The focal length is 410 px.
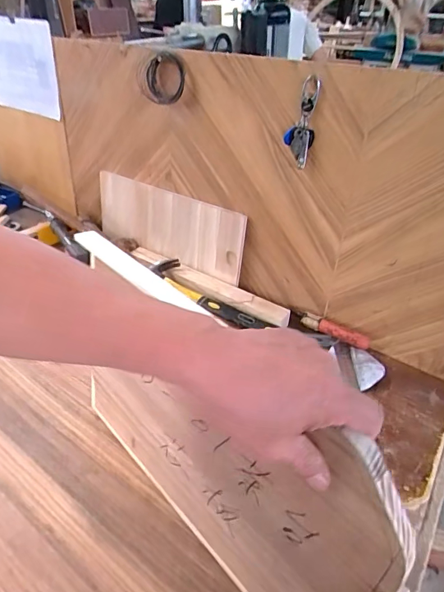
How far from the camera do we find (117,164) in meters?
1.013

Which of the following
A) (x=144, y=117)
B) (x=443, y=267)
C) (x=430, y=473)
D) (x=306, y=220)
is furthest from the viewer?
(x=144, y=117)

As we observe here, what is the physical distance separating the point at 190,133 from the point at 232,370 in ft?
2.251

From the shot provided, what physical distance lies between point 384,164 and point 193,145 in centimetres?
38.0

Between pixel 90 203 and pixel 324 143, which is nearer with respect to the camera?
pixel 324 143

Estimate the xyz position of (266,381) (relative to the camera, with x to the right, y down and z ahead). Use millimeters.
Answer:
(29, 55, 268)

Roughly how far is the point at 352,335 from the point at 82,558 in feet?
1.867

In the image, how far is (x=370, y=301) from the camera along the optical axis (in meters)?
0.779

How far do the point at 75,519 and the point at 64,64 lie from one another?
930mm

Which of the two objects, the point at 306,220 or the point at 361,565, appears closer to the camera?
the point at 361,565

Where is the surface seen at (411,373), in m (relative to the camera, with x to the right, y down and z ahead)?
(0.352, 0.144, 0.773)

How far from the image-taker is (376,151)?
2.176 ft

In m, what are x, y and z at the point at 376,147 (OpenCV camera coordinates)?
(0.247, -0.237, 0.661)

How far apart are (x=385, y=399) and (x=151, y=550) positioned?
17.48 inches

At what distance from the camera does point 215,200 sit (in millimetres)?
890

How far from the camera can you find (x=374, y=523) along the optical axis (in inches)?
11.34

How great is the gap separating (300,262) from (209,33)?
1256 mm

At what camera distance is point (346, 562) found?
12.59 inches

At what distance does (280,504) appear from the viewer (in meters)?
0.358

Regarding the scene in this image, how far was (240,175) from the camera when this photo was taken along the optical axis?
81.9 cm

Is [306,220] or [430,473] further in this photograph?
[306,220]

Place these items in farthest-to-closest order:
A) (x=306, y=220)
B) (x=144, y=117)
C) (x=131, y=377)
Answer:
(x=144, y=117) → (x=306, y=220) → (x=131, y=377)

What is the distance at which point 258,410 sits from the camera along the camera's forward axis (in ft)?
0.879
